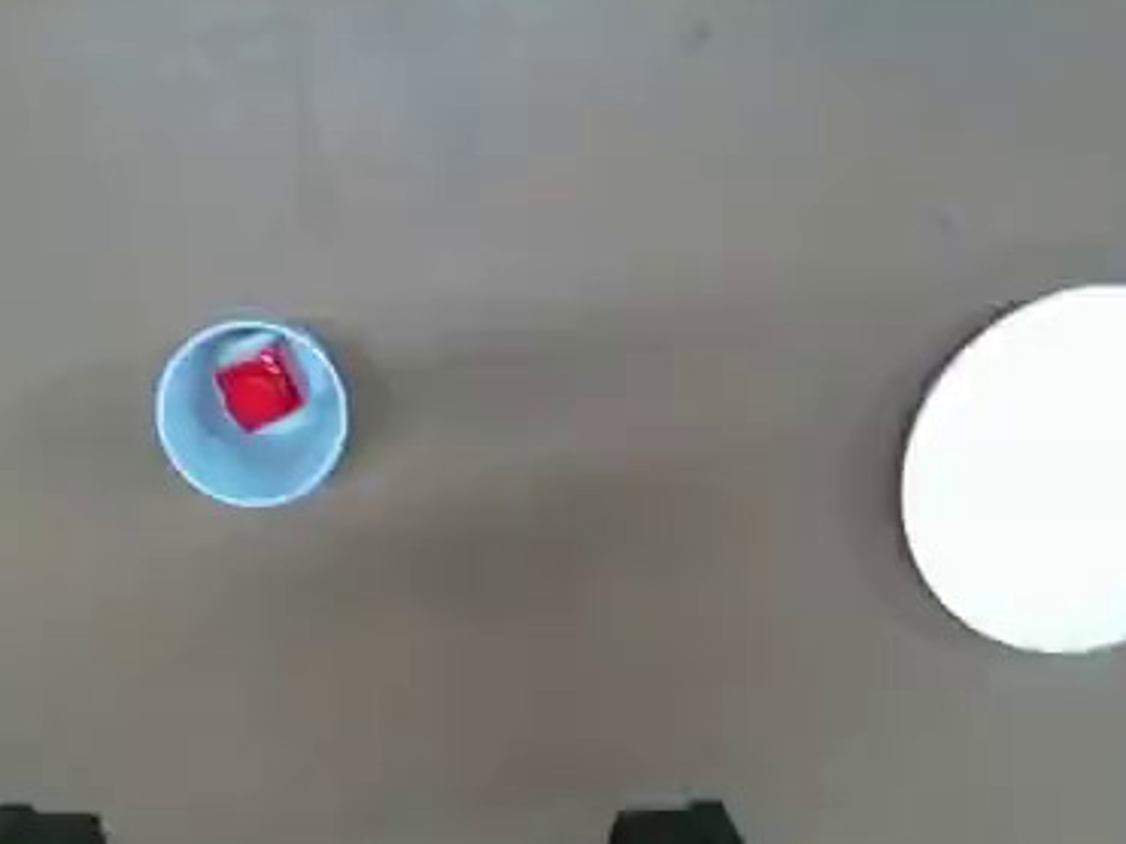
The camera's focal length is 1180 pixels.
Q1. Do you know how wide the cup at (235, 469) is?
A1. 8.1 cm.

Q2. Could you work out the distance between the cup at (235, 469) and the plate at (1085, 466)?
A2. 41.1 cm.

